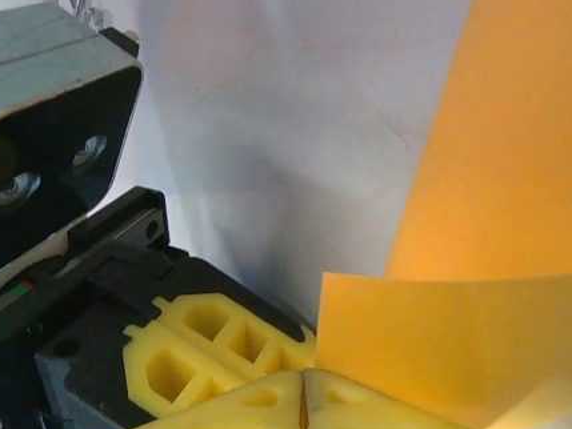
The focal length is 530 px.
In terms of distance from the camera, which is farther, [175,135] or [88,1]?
[88,1]

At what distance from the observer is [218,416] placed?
7.3 centimetres

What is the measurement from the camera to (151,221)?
0.169m

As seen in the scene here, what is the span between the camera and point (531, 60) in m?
0.089

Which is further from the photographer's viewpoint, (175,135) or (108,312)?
(175,135)

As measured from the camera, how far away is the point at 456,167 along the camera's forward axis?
0.104 m

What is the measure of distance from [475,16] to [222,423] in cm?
8.4

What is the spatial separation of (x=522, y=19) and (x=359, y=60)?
0.044 meters

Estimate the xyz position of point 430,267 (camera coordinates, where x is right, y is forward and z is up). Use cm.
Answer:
(3.1, 11.2, -1.1)

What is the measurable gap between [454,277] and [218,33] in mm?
132

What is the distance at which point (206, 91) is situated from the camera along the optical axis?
0.676 feet

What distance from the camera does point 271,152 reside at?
165 millimetres

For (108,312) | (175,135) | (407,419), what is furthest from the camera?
(175,135)

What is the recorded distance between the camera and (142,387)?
4.37 inches

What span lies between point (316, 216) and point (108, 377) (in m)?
0.067

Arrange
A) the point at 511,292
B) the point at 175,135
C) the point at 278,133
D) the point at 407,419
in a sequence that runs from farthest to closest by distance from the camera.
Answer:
the point at 175,135
the point at 278,133
the point at 511,292
the point at 407,419

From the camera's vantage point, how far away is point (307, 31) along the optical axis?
0.144 meters

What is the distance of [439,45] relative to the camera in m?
0.106

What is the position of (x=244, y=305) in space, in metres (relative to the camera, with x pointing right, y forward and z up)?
(-0.011, 0.138, -0.024)

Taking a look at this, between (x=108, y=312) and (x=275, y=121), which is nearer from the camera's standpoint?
(x=108, y=312)

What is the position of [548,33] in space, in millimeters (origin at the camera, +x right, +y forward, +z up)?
(44, 86, 30)

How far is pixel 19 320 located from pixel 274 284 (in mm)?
76

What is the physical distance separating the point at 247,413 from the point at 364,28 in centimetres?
9.2
